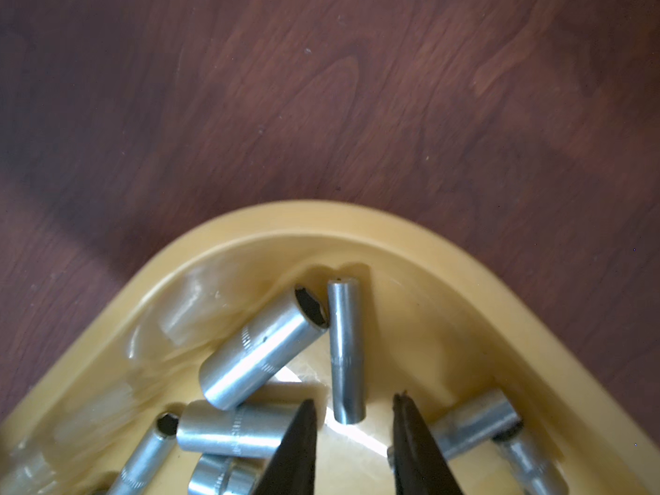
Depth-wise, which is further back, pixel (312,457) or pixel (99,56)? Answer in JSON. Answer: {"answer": "pixel (99,56)"}
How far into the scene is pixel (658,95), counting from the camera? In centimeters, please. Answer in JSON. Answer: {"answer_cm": 9.2}
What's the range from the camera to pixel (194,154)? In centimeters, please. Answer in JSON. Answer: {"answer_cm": 13.1}
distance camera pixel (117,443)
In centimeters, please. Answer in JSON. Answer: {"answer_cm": 13.9}
